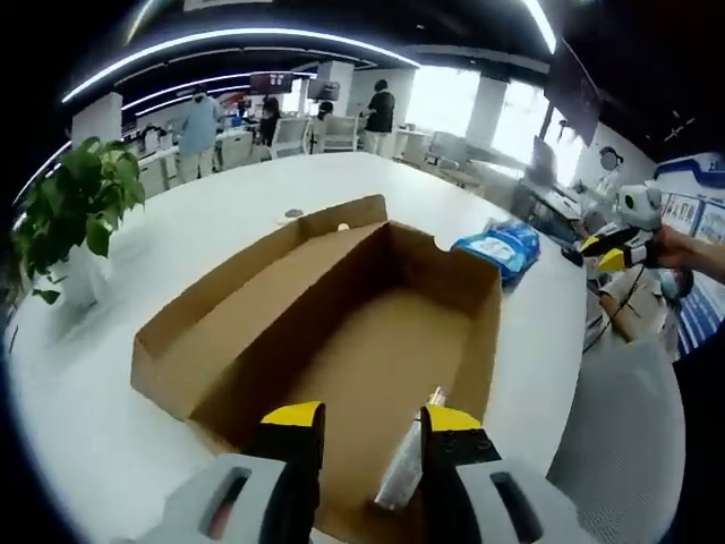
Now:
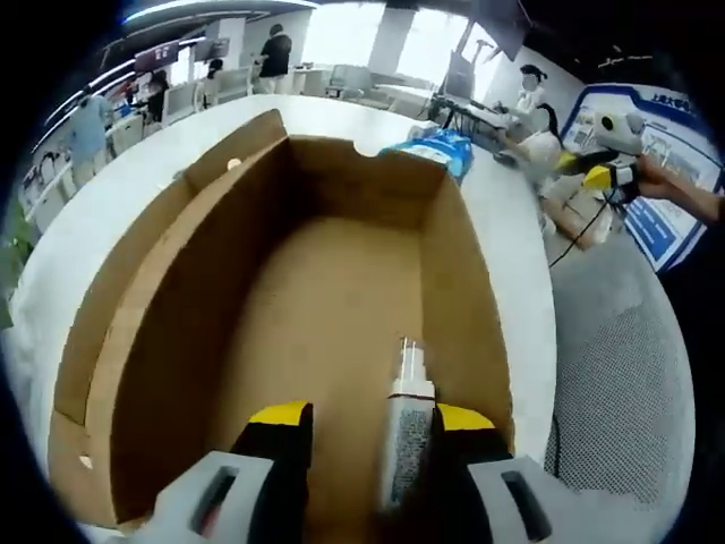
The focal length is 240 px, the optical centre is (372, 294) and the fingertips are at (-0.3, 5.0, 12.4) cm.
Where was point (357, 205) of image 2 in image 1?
[429, 285]
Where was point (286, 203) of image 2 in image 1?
[377, 270]
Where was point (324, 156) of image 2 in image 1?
[411, 243]
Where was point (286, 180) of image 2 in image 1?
[381, 254]
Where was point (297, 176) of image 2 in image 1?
[390, 252]
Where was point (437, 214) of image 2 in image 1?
[484, 305]
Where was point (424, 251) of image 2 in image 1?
[470, 331]
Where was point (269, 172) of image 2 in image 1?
[370, 247]
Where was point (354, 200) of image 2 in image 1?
[427, 281]
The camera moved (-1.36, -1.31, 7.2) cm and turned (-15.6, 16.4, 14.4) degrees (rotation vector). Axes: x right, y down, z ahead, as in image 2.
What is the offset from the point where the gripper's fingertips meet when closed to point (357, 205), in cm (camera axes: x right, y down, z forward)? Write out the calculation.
In image 1: (429, 285)
Lens distortion: small
With the camera's turn undone = (429, 285) rotated by (15.6, -16.4, -14.4) degrees = (348, 213)
Parallax in x = 348 − 357 = -9 px, too small to triangulate
Depth by eye ≈ 23.0 cm
Right of the camera ≈ -1.6 cm
Down from the camera ≈ -9.0 cm
From the fingertips = (right, down, depth) − fingertips = (-1.6, -9.0, 23.0) − (-0.3, 5.0, 12.4) = (-1.3, -14.0, 10.6) cm
Between the fingers? no
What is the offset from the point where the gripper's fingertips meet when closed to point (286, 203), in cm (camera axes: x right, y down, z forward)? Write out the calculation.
In image 1: (377, 270)
Lens distortion: small
With the camera's turn undone = (377, 270) rotated by (15.6, -16.4, -14.4) degrees = (289, 207)
Parallax in y = 207 − 203 = 4 px, too small to triangulate
Depth by eye ≈ 21.2 cm
Right of the camera ≈ -8.5 cm
Down from the camera ≈ -9.0 cm
From the fingertips = (right, down, depth) − fingertips = (-8.5, -9.0, 21.2) − (-0.3, 5.0, 12.4) = (-8.2, -14.0, 8.8) cm
Between the fingers? no
